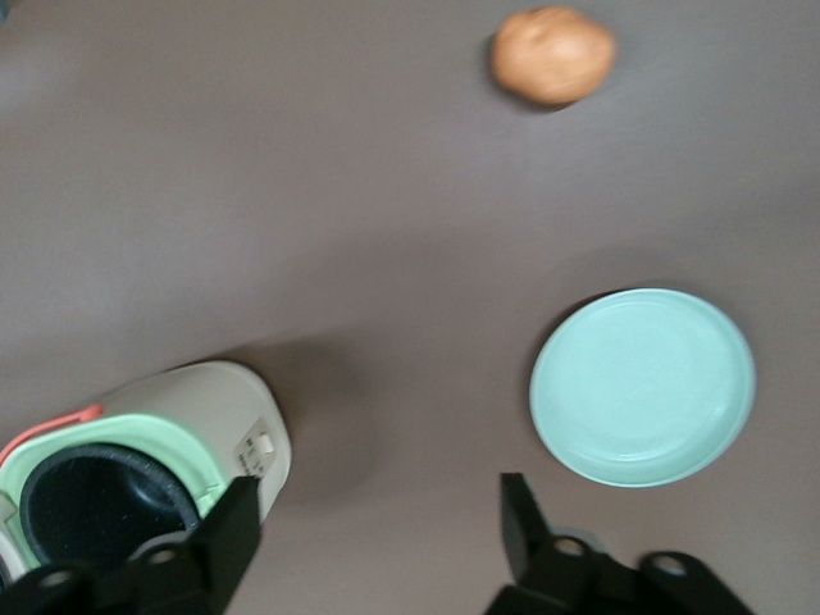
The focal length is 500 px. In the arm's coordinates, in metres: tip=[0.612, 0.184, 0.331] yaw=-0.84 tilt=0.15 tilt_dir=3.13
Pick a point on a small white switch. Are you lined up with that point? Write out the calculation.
Small white switch: at (263, 446)
Where the gripper would land: (442, 282)
Gap right in the image ≈ -0.158 m
Gap up in the image ≈ -0.135 m
Image right, in the arm's axes = (cos(yaw), sin(yaw)) = (cos(-0.84), sin(-0.84)) = (0.667, -0.745)
Image up, in the arm's axes = (-sin(yaw), cos(yaw)) = (0.745, 0.667)
Move = gap right × image right + gap up × image up = -0.158 × (0.667, -0.745) + (-0.135) × (0.745, 0.667) = (-0.206, 0.028) m
Goal = tip + move = (0.612, 0.184) + (-0.206, 0.028) = (0.406, 0.212) m
Length of the move = √((-0.206)² + 0.028²) = 0.208 m
Lined up (within 0.02 m)? 0.208 ≥ 0.02, so no
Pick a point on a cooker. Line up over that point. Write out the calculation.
Cooker: at (192, 417)
Where the gripper would land: (442, 282)
Gap right in the image ≈ -0.186 m
Gap up in the image ≈ -0.080 m
Image right, in the arm's axes = (cos(yaw), sin(yaw)) = (cos(-0.84), sin(-0.84)) = (0.667, -0.745)
Image up, in the arm's axes = (-sin(yaw), cos(yaw)) = (0.745, 0.667)
Move = gap right × image right + gap up × image up = -0.186 × (0.667, -0.745) + (-0.080) × (0.745, 0.667) = (-0.184, 0.085) m
Goal = tip + move = (0.612, 0.184) + (-0.184, 0.085) = (0.428, 0.269) m
Length of the move = √((-0.184)² + 0.085²) = 0.203 m
Lined up to begin with (within 0.02 m)? 0.203 ≥ 0.02, so no
